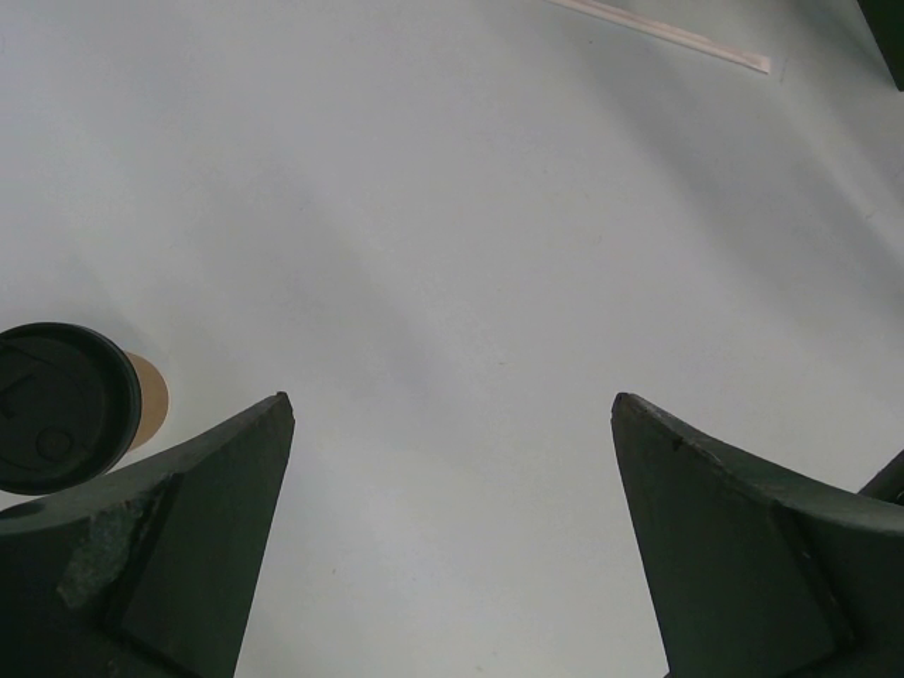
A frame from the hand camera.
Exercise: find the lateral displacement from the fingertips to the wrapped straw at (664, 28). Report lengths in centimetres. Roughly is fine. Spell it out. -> Seventeen centimetres right.
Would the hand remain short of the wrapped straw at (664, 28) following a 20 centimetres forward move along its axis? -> Yes.
